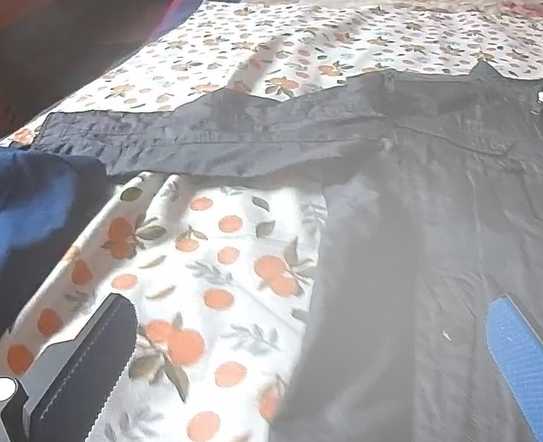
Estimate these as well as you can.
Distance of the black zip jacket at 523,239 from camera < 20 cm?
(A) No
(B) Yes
(A) No
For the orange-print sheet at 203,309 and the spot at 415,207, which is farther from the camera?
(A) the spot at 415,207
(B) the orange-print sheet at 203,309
(A) the spot at 415,207
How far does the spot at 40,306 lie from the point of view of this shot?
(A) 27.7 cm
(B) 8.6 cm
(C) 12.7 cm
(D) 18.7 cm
(A) 27.7 cm
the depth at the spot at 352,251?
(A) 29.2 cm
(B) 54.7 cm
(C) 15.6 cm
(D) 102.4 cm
(A) 29.2 cm
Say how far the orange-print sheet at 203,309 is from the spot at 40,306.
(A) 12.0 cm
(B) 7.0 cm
(A) 12.0 cm
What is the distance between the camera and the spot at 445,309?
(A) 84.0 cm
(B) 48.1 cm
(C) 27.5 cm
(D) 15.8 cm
(C) 27.5 cm
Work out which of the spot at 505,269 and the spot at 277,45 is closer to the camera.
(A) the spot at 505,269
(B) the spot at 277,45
(A) the spot at 505,269
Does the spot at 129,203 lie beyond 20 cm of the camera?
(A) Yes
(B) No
(A) Yes
